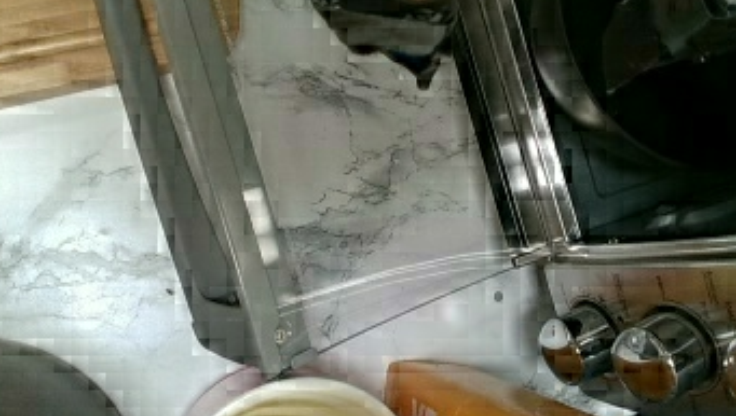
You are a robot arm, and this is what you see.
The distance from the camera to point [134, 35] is 30.6 cm.
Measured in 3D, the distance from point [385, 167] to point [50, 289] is 18.1 cm.
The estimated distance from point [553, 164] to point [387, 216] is 9.6 cm.
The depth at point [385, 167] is 38.0 cm.
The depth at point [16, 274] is 32.7 cm.
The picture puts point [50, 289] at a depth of 33.1 cm.
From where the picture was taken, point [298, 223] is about 36.4 cm away.
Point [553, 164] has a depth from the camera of 35.5 cm.
